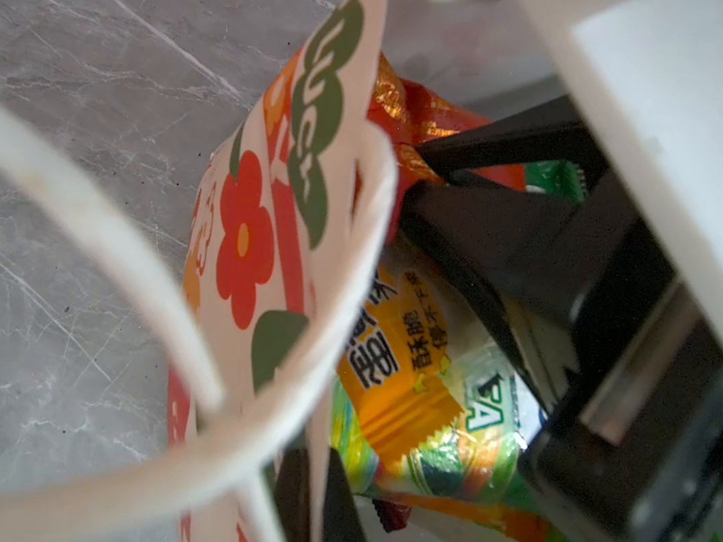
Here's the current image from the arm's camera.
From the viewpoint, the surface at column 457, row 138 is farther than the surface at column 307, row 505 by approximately 0.06 metres.
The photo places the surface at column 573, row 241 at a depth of 0.08 metres.
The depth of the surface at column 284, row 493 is 0.08 metres.
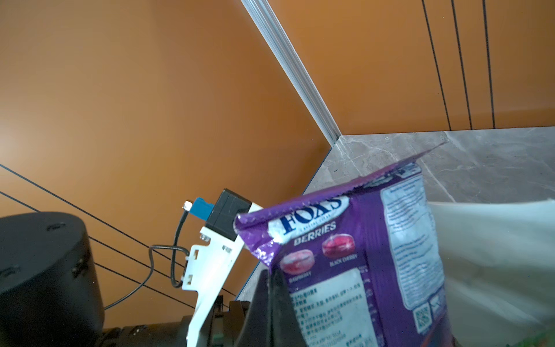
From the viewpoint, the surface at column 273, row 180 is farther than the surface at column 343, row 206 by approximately 0.54 metres.
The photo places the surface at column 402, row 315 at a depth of 0.11 metres.
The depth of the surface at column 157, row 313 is 0.50 metres.
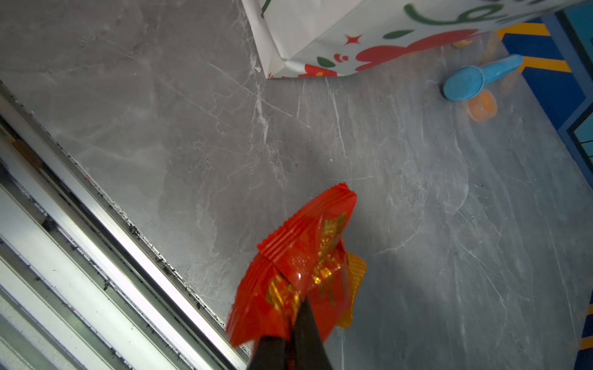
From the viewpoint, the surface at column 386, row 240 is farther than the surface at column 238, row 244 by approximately 0.06 metres.
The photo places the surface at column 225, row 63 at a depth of 0.24 metres.
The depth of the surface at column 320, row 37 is 0.16 metres.
